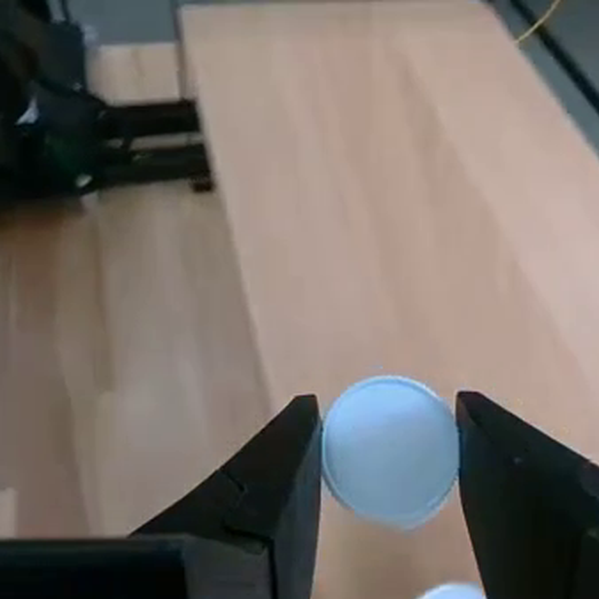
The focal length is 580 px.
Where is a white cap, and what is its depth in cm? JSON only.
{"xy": [390, 436], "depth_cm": 10.3}
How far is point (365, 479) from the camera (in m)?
0.101
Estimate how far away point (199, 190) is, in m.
0.443
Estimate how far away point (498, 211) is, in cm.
26.3
